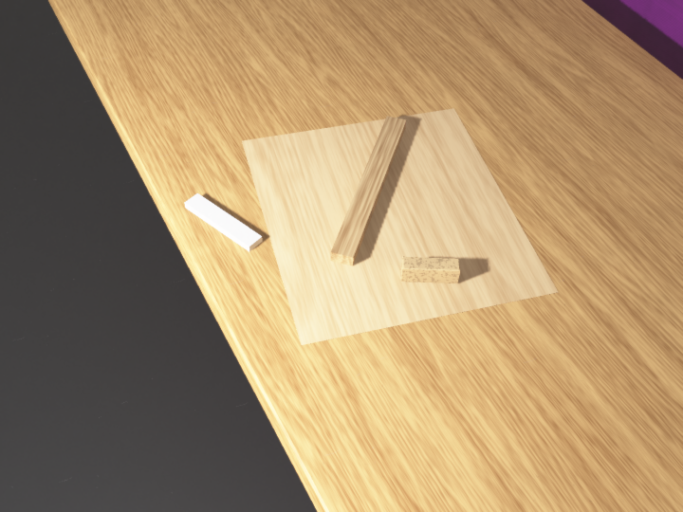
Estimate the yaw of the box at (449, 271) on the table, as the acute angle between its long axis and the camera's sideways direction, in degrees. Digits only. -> 1
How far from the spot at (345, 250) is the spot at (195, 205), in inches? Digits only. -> 6.2
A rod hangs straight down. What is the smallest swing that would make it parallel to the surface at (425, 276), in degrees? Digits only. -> 0
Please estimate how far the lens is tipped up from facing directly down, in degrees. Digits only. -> 41
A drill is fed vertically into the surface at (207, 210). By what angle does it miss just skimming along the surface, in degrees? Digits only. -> 89
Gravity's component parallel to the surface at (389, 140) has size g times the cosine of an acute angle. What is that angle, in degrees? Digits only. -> 90
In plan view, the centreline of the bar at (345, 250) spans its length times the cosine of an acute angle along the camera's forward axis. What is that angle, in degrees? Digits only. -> 14
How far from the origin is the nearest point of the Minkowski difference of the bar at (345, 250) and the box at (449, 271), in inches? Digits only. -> 1.7
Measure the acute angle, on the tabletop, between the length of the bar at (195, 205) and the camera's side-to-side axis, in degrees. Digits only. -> 40
